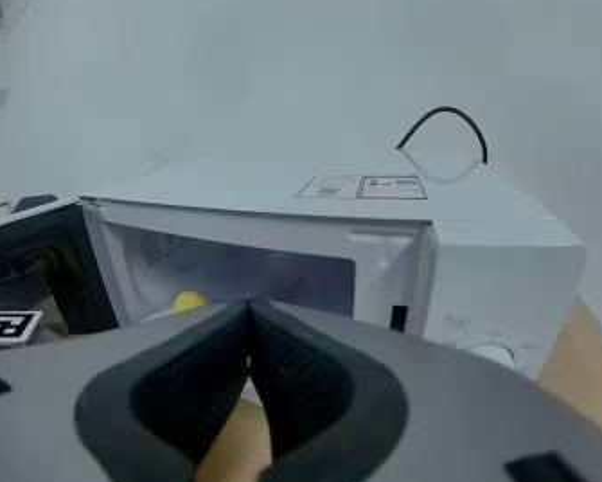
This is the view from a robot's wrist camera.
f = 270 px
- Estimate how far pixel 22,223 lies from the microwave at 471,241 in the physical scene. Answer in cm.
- ~34.4 cm
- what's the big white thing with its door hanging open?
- a microwave
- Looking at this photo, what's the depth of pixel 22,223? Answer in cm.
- ~18.2 cm
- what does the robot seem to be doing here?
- putting something in or taking it out of the microwave
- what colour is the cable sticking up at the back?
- black
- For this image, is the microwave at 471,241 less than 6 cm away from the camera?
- nope
